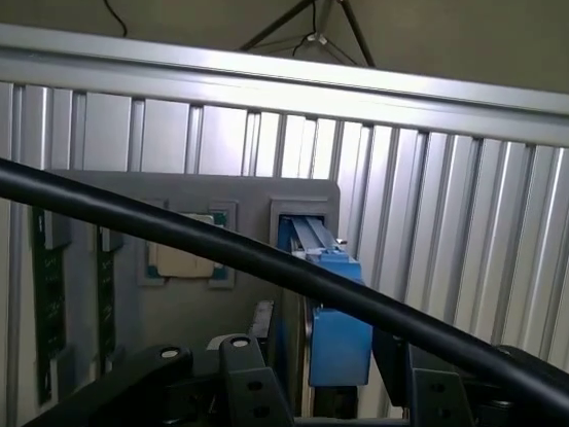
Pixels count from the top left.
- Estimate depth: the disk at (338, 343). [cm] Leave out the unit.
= 12.9
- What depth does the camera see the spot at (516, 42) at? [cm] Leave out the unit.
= 113.0
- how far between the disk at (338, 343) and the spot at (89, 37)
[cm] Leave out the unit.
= 25.5
